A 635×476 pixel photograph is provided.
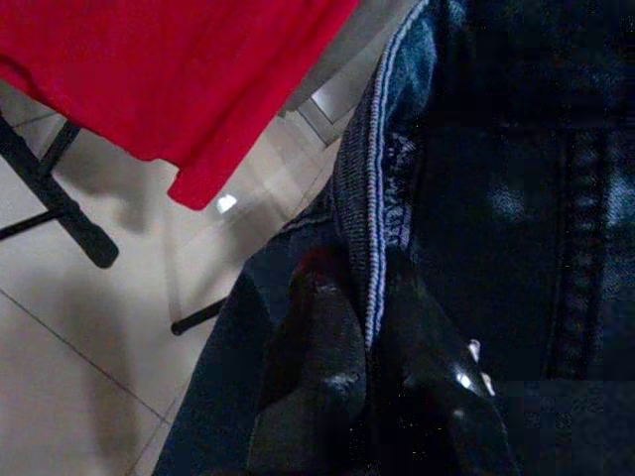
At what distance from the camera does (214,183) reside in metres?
0.567

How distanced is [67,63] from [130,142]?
11.3 cm

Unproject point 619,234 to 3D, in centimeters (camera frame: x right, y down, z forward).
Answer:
(9.4, -0.1, 12.7)

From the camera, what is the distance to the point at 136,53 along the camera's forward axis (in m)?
0.461

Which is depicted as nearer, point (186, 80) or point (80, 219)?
point (186, 80)

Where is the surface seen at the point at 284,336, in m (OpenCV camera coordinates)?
(-0.006, 0.016, 0.064)

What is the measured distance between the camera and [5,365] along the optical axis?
0.574m

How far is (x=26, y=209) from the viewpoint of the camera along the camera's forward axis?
0.680 meters

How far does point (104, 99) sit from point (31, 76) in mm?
90

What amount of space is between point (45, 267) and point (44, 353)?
142 mm

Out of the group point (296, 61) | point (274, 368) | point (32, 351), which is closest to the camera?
point (274, 368)

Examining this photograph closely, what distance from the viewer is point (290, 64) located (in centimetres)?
45.5

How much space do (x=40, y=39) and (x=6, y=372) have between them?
0.450 metres

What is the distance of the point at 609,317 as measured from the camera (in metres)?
0.122

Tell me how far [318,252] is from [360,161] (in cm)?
1.9

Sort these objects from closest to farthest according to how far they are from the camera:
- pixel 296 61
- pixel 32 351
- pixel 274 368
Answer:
pixel 274 368, pixel 296 61, pixel 32 351

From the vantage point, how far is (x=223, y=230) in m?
1.006

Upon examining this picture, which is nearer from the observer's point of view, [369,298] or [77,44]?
[369,298]

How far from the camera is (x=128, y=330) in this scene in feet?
2.370

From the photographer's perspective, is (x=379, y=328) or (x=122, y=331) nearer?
(x=379, y=328)

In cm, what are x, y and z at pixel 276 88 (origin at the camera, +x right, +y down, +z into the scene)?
(-5.2, -17.4, 47.2)

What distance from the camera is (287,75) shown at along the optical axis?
18.19 inches
